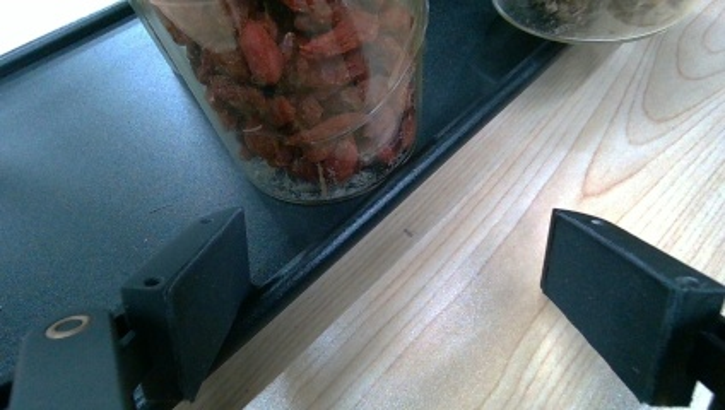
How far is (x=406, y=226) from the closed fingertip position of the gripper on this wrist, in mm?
11

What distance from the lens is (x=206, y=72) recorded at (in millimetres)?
84

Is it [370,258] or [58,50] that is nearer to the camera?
[370,258]

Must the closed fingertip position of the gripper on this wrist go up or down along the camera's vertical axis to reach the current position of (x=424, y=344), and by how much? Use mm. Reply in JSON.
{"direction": "down", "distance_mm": 31}

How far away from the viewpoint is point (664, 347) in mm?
59

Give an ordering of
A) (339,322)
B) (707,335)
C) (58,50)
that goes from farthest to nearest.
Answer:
(58,50)
(339,322)
(707,335)

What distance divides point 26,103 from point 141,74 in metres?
0.053

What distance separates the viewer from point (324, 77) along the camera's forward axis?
0.083 metres

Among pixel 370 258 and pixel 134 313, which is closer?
pixel 134 313

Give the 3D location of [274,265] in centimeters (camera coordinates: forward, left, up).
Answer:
(11.2, 2.7, -1.8)

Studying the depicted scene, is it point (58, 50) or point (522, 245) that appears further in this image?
point (58, 50)

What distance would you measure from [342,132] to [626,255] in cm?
6.7

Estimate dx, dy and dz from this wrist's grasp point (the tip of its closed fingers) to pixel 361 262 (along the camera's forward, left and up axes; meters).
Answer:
(0.005, 0.010, -0.011)

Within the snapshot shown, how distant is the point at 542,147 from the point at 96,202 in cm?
16.3

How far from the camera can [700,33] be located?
15.8cm

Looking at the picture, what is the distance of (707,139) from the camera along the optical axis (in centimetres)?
12.9

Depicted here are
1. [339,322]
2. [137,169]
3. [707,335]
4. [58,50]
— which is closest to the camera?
[707,335]

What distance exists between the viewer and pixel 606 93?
0.477 feet

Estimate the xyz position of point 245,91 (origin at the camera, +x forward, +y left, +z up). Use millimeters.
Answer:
(86, 27, 26)

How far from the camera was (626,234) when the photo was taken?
0.073m

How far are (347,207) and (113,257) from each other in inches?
3.09

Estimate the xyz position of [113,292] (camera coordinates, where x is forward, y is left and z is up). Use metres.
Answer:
(0.109, 0.074, -0.026)

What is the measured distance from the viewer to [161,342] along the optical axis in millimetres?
63

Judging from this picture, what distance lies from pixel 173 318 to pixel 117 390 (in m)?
0.016

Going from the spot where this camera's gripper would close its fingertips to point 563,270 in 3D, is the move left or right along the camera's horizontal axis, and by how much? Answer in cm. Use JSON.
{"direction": "right", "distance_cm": 3.5}

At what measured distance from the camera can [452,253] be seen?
117 mm

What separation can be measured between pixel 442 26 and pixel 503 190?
3.19 inches
